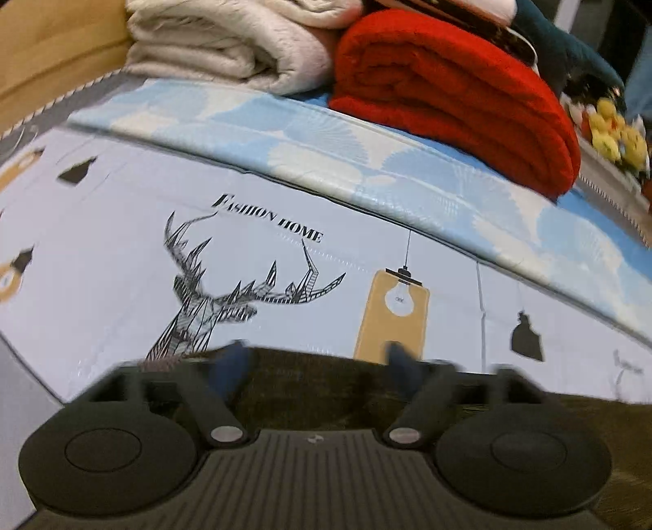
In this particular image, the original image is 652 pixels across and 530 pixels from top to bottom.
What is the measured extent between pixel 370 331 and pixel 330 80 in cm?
52.9

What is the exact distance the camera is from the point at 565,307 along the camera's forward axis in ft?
1.110

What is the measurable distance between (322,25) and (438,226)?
0.456 metres

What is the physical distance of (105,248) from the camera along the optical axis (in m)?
0.258

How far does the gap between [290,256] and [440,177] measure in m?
0.306

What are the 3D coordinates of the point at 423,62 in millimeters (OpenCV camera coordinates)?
(179, -367, 415)

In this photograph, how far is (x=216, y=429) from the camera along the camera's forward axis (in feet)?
0.200

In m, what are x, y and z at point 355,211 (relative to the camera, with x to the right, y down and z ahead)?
(0.043, -0.075, 0.368)

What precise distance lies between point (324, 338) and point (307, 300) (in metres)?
0.039

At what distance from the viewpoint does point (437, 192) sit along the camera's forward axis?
1.392 ft

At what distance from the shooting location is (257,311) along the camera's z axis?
9.99 inches

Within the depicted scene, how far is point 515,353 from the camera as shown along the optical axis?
274mm

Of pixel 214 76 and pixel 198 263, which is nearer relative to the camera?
pixel 198 263

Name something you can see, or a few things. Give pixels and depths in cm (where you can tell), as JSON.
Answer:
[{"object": "red blanket", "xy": [447, 93], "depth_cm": 44.5}, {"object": "brown pants", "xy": [322, 391]}]

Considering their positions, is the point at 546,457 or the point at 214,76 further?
the point at 214,76

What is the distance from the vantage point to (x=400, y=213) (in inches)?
14.53

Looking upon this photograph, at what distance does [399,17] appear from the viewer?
407 mm

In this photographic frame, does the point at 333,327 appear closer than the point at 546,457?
No
